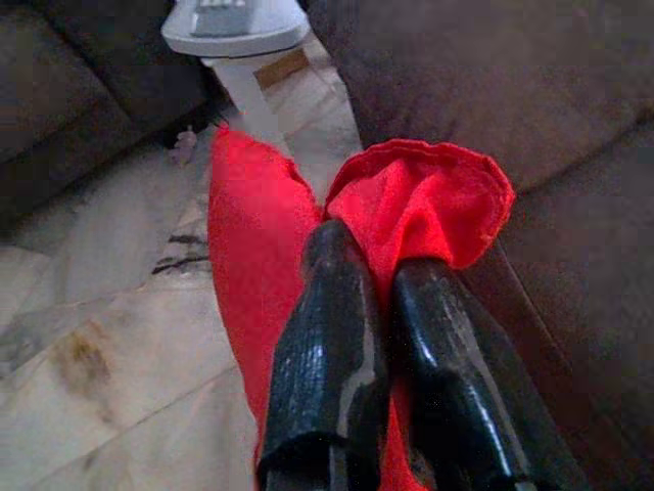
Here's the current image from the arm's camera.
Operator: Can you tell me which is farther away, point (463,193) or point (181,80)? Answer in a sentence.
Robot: Of point (463,193) and point (181,80), the camera is farther from point (181,80).
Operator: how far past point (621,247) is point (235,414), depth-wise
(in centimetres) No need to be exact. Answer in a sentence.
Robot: With point (621,247) set to zero depth, point (235,414) sits at 44 cm.
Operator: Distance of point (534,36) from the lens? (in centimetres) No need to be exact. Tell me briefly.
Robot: The depth at point (534,36) is 25 cm.
